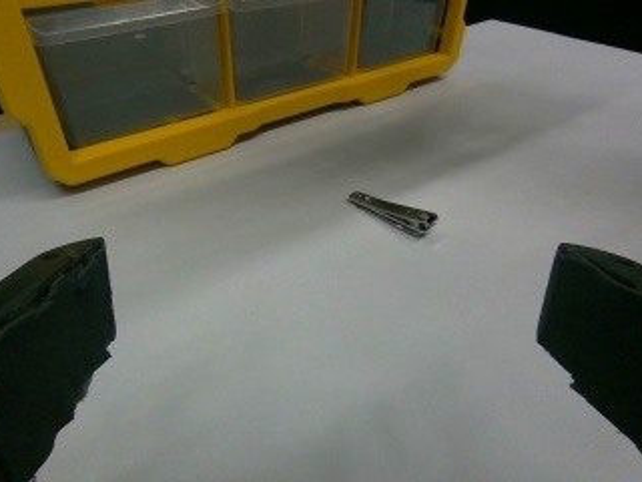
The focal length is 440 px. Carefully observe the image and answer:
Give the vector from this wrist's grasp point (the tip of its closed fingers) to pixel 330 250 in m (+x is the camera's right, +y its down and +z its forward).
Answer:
(0.004, -0.003, 0.130)

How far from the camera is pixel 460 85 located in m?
0.45

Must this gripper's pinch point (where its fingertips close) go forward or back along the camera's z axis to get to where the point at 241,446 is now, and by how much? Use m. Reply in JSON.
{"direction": "forward", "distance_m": 0.043}

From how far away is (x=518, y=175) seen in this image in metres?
0.32

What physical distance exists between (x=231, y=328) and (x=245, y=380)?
2.9 cm

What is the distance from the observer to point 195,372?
0.587ft

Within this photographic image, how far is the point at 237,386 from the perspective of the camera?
0.17 meters

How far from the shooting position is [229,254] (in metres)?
0.24

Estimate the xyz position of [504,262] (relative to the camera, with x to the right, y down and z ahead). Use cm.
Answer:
(9.9, 1.1, 24.5)

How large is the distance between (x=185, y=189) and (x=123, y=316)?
4.29 inches

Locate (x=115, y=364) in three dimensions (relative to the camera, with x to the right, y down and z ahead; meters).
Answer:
(-0.088, 0.053, 0.178)

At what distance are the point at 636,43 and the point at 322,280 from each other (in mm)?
677

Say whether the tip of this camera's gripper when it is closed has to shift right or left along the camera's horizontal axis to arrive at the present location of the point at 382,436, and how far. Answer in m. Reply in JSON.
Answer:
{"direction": "right", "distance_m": 0.022}

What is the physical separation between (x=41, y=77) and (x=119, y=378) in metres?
0.17

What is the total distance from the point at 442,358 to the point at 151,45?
0.809 ft

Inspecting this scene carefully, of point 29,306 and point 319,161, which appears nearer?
point 29,306

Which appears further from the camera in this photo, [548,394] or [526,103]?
[526,103]

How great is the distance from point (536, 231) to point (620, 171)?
0.12 metres

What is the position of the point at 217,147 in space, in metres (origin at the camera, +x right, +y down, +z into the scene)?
(-0.078, -0.070, 0.320)

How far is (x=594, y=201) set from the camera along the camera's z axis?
0.974 feet

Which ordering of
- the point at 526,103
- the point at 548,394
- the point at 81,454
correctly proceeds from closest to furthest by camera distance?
the point at 81,454
the point at 548,394
the point at 526,103

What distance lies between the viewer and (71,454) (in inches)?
5.86

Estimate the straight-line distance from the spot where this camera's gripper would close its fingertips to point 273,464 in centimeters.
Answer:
8.3

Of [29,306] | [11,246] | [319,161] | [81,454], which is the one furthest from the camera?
[319,161]

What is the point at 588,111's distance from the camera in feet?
1.34

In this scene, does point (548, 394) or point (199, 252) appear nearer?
point (548, 394)

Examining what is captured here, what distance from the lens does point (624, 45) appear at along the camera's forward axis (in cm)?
65.3
